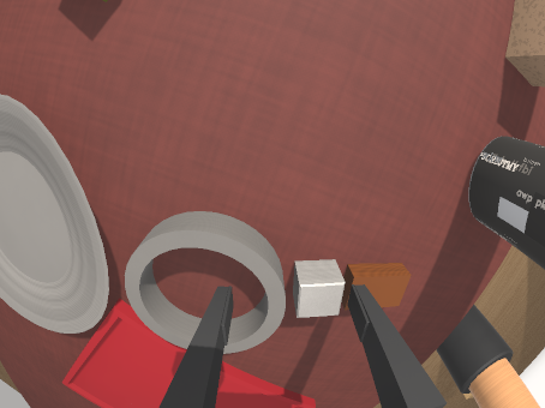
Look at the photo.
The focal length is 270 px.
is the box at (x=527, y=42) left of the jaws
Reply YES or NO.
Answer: NO
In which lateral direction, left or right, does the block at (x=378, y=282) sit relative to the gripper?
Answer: right
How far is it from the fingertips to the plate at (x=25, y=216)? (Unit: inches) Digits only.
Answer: 8
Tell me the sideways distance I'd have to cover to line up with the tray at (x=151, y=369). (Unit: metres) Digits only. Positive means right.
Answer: -0.12
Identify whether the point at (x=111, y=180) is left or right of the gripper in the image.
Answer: left
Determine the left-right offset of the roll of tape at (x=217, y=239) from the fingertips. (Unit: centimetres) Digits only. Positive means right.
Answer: -4
